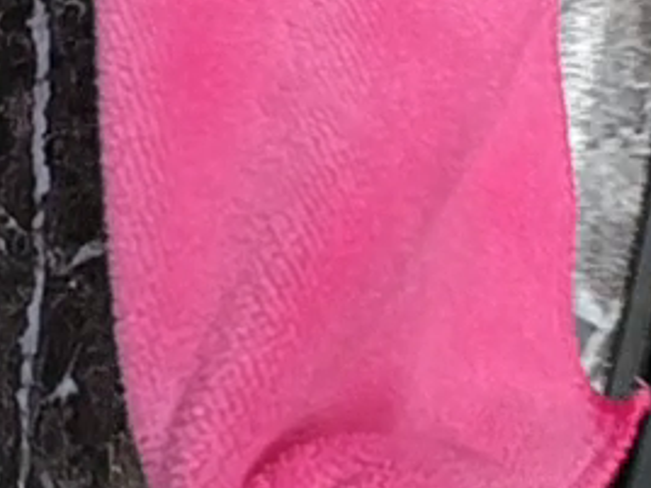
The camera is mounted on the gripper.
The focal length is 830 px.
The distance between the lens and the spot at pixel (3, 52) is 25.6 cm.
From the camera's viewpoint, the closer of the spot at pixel (168, 195) and the spot at pixel (610, 176) is the spot at pixel (168, 195).
Along the camera's viewing axis, the spot at pixel (586, 188) is 26.4 cm out.
